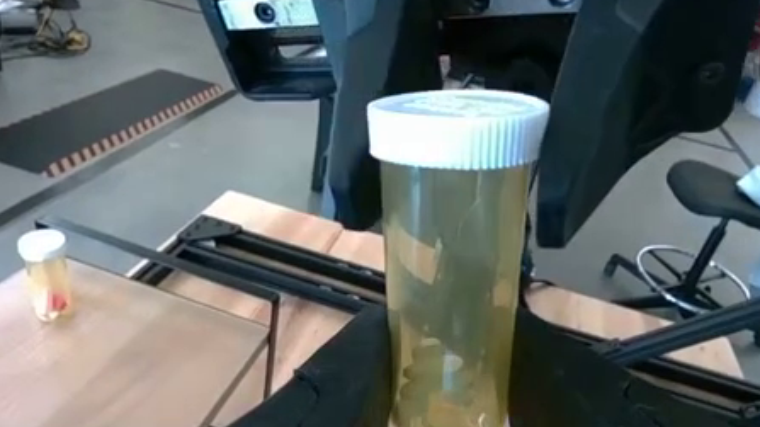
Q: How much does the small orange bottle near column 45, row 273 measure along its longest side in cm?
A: 6.5
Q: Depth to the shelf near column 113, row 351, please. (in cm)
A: 36.1
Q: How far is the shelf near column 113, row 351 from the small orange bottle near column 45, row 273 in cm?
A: 6.8
